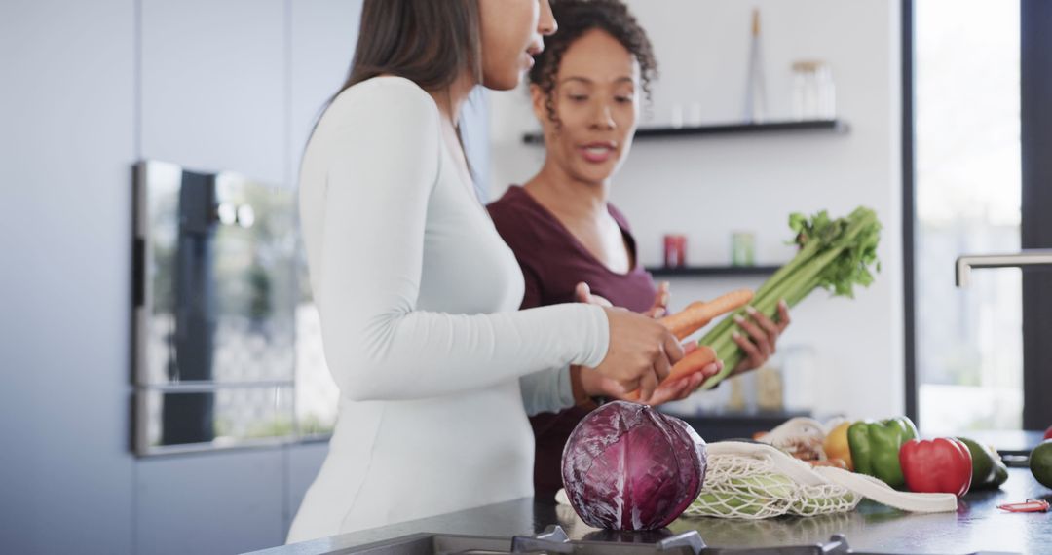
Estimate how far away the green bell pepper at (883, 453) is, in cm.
155.8
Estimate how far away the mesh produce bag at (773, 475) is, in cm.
125.1
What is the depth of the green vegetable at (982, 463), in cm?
159.6
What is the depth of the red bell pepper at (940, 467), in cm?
147.1
